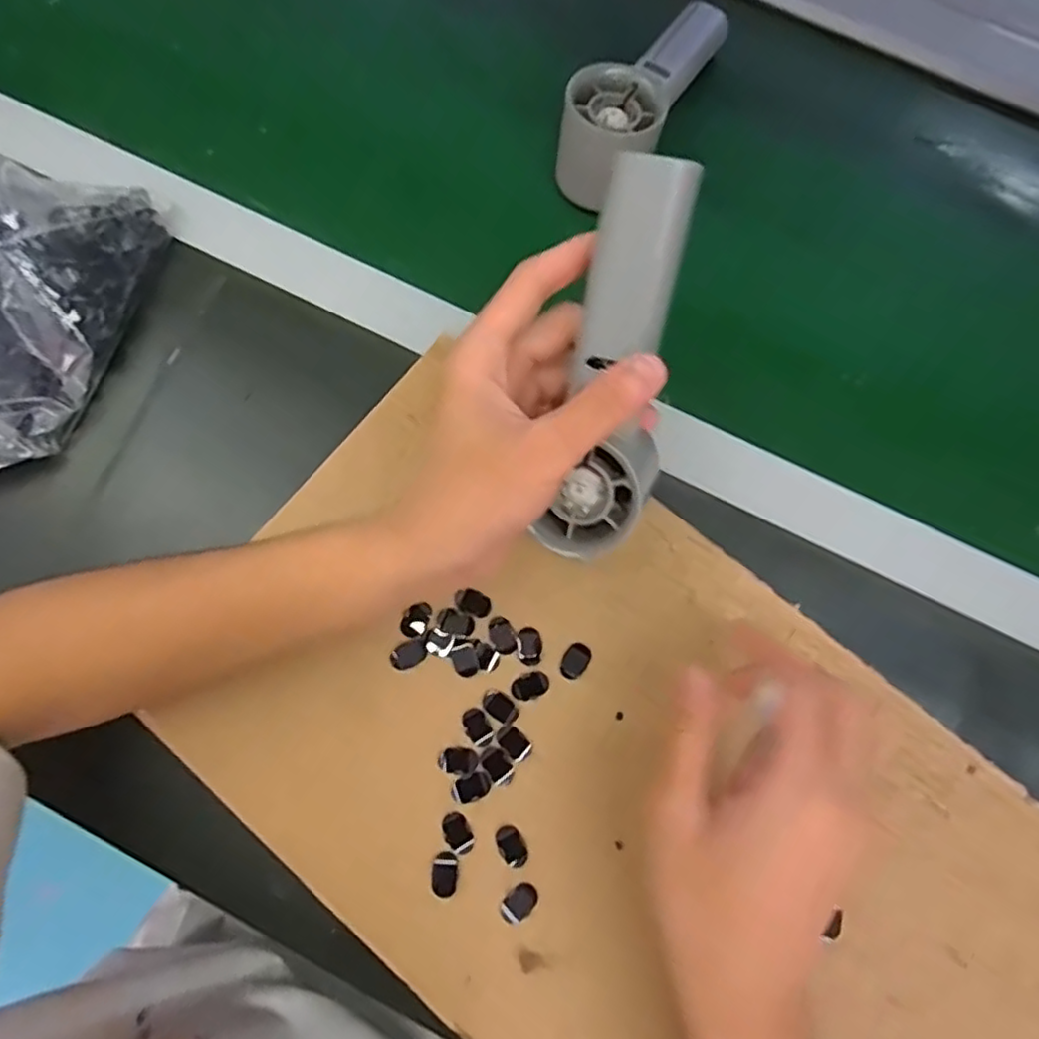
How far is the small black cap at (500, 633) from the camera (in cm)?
34.8
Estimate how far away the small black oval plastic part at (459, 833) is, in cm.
33.0
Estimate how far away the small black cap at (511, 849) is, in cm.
32.9
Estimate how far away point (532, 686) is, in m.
0.343
